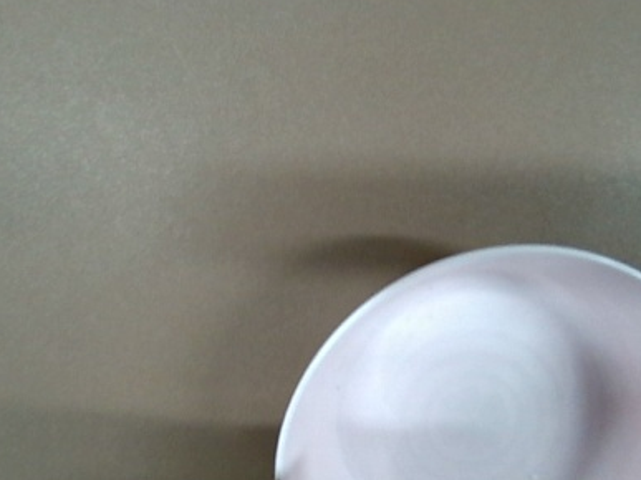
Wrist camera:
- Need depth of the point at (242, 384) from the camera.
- 20.3 cm
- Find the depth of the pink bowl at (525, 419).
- 20.5 cm
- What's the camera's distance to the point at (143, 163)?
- 19.5 cm
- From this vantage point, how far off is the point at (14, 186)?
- 19.5 cm
